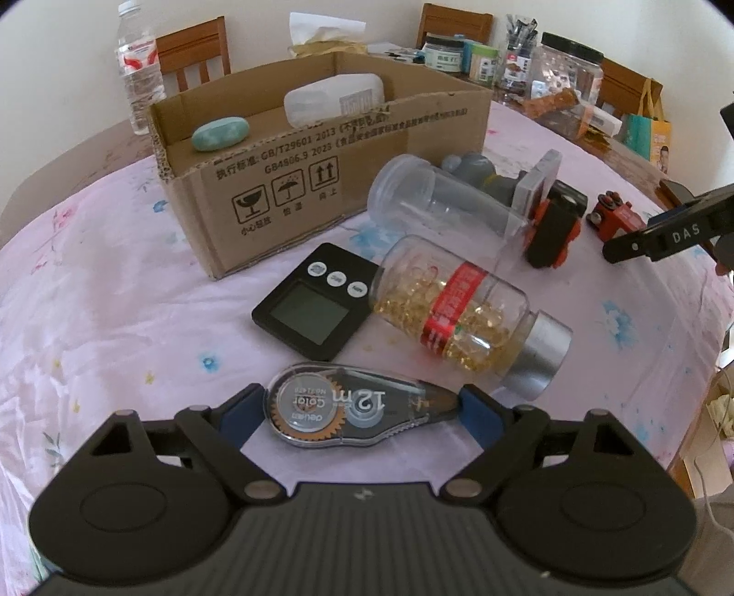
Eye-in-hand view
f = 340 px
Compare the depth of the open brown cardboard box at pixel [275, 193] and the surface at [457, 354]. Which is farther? The open brown cardboard box at pixel [275, 193].
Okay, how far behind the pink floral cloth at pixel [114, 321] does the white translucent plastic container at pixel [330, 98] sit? 8.2 cm.
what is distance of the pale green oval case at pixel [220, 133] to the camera 27.2 cm.
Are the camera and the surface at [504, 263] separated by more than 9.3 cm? Yes.
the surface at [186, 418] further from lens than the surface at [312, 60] No.
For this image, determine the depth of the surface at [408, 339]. 17.4 cm.
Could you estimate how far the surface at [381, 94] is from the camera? 29.8 cm.
